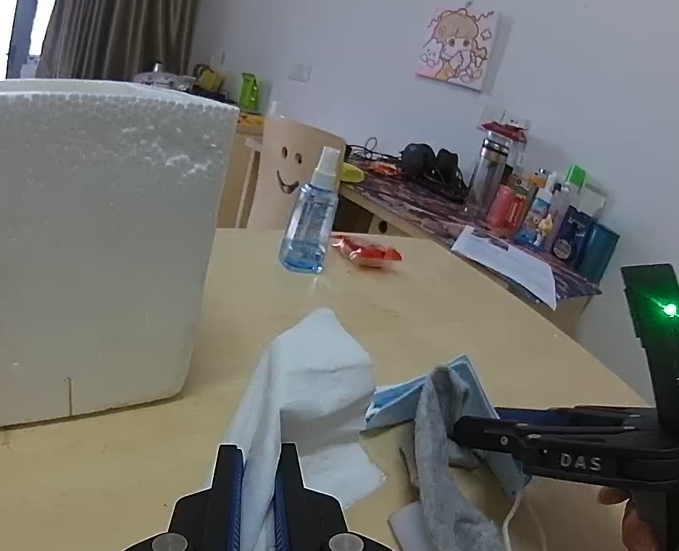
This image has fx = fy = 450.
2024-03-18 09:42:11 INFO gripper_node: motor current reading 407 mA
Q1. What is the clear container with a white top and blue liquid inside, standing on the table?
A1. It is a spray bottle.

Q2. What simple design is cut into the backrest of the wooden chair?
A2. A smiley face

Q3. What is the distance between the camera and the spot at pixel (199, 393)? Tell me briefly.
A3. Maybe 9.7in.

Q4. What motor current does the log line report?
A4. 407 mA

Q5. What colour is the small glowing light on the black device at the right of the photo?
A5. Green

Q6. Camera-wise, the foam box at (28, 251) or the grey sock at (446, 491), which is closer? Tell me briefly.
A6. The foam box, I think.

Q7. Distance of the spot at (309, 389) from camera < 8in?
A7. Yes.

